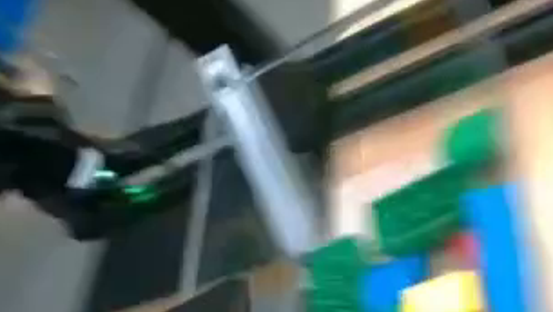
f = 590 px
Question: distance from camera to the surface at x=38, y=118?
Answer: 50.0 centimetres.

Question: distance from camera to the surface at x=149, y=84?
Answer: 254.5 centimetres.

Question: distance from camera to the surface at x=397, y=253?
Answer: 30.5 centimetres.

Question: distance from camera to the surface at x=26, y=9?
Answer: 335.9 centimetres.

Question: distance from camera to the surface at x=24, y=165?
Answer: 50.0 centimetres.

